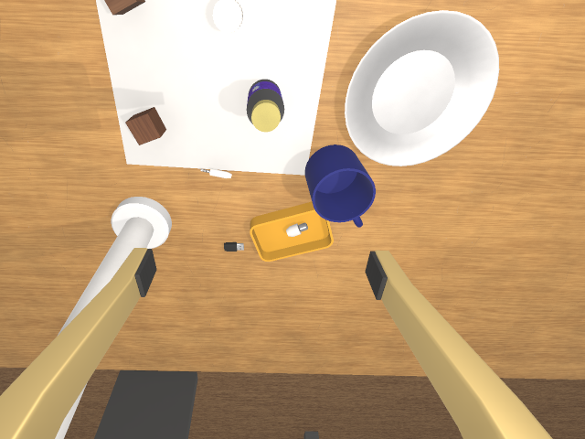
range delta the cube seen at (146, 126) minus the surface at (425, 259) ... -9 inches.
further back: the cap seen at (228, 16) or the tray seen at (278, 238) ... The tray.
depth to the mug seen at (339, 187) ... 19 inches.
